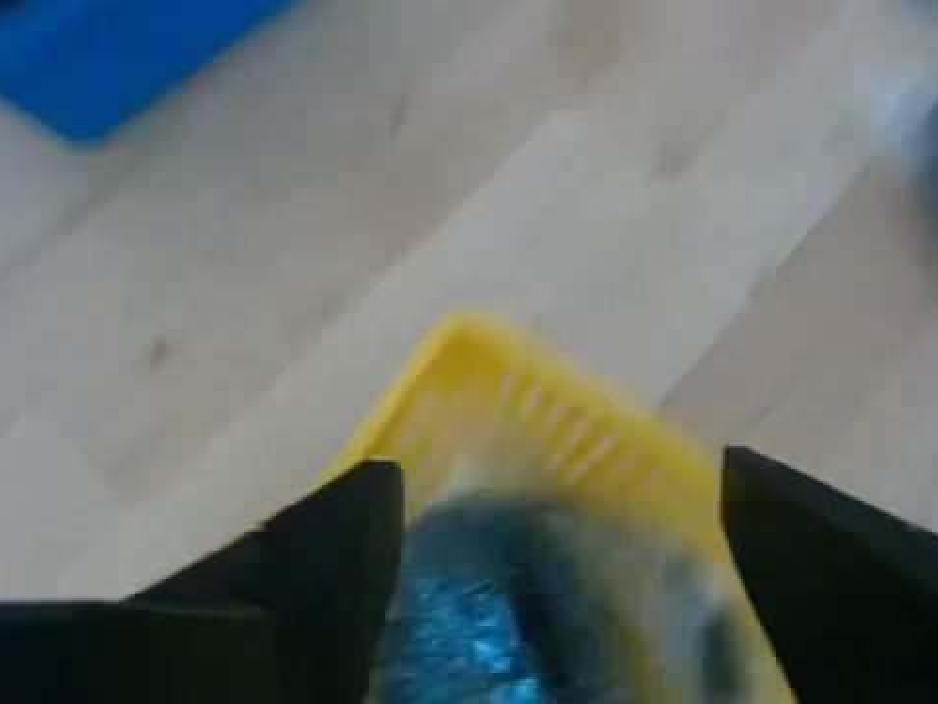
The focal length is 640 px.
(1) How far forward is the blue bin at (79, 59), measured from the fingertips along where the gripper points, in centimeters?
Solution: 11.4 cm
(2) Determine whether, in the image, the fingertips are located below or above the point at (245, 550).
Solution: above
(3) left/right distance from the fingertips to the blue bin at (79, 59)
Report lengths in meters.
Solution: 0.139 m to the left
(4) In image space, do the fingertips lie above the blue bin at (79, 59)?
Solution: no
